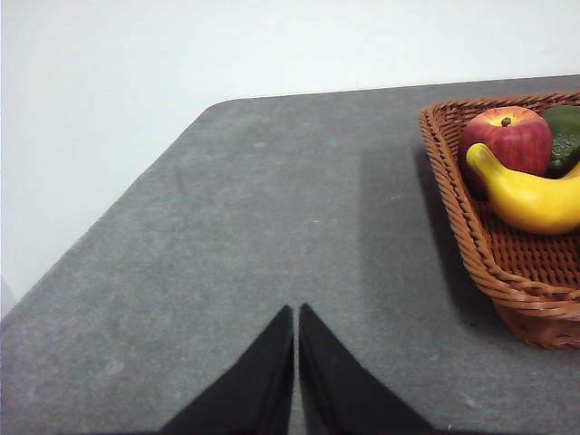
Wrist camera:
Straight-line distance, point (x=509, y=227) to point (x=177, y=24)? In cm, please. 60.9 cm
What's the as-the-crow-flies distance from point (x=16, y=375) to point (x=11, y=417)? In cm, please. 3.3 cm
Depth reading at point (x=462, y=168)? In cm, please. 34.2 cm
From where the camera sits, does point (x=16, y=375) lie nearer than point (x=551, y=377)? no
